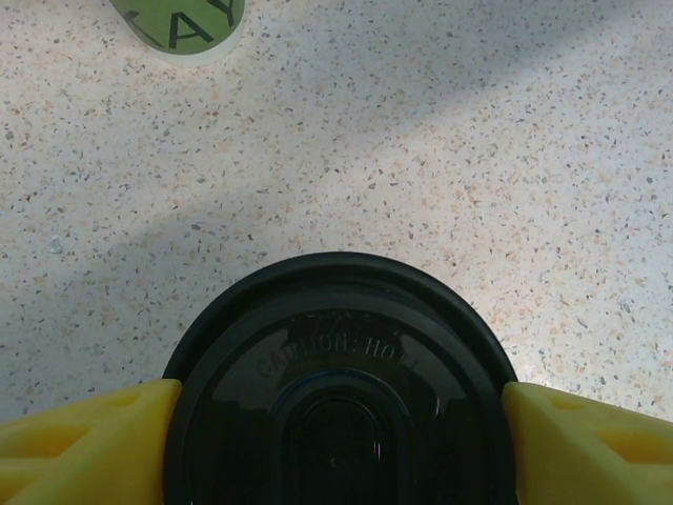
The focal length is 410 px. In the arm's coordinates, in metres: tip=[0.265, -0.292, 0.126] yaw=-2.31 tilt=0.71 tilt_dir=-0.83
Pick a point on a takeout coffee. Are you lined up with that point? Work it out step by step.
Takeout coffee: pixel (337, 389)
Where the gripper would land, going straight down: (342, 402)
Error right in the image ~ -0.002 m
Error up in the image ~ 0.004 m
Image right, in the arm's axes = (cos(yaw), sin(yaw)) = (cos(-2.31), sin(-2.31)) = (-0.674, -0.739)
Image up, in the arm's axes = (-sin(yaw), cos(yaw)) = (0.739, -0.674)
Move = error right * image right + error up * image up = -0.002 * (-0.674, -0.739) + 0.004 * (0.739, -0.674) = (0.004, -0.001) m
Target = tip + move = (0.265, -0.292) + (0.004, -0.001) = (0.269, -0.293) m
Length of the move = sqrt(0.004**2 + (-0.001)**2) = 0.004 m
Lined up (within 0.02 m)? 0.004 < 0.02, so yes
